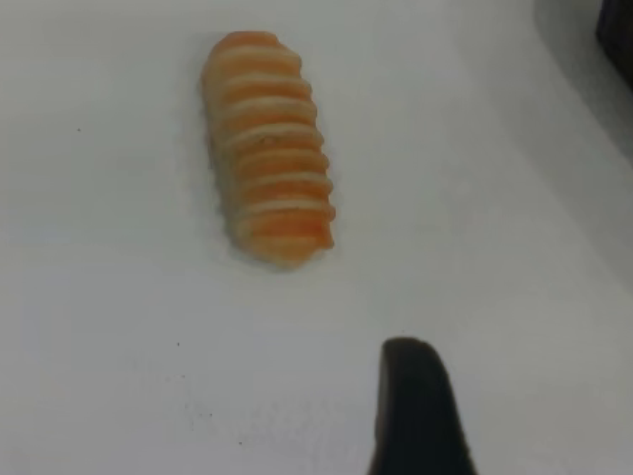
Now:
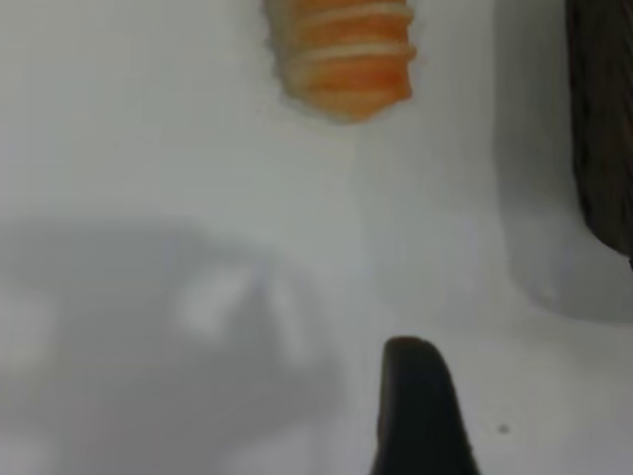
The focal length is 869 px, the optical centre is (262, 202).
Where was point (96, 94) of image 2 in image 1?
[78, 246]
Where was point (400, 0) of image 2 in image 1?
[321, 173]
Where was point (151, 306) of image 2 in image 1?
[115, 421]
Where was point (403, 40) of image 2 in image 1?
[324, 201]
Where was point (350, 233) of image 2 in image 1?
[288, 362]
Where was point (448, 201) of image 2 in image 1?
[370, 337]
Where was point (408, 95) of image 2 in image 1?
[331, 245]
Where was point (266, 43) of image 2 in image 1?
[218, 210]
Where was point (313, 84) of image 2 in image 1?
[254, 232]
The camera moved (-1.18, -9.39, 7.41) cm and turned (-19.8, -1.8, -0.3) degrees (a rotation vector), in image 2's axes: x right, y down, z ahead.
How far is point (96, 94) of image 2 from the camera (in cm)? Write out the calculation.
Match in image 1: (78, 246)
Lens distortion: small
With the camera's turn undone = (78, 246) rotated by (19.8, 1.8, 0.3) degrees = (100, -62)
Shift in y = -62 - 94 = -156 px
Pixels from centre = -62 - 202 = -264 px
Depth = (focal length · move down - pixels from centre · move ahead) / shift = (869 · (-9.39) - (-264) · 7.41) / (-156) = (-8159.91 - (-1956.24)) / (-156) = -6203.67 / (-156) = 39.8 cm
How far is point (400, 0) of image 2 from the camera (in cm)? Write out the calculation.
Match in image 1: (321, 173)
Lens distortion: small
With the camera's turn undone = (321, 173) rotated by (19.8, 1.8, 0.3) degrees = (355, -144)
Shift in y = -144 - 0 = -144 px
Pixels from centre = -144 - 202 = -346 px
Depth = (focal length · move down - pixels from centre · move ahead) / shift = (869 · (-9.39) - (-346) · 7.41) / (-144) = (-8159.91 - (-2563.86)) / (-144) = -5596.05 / (-144) = 38.9 cm
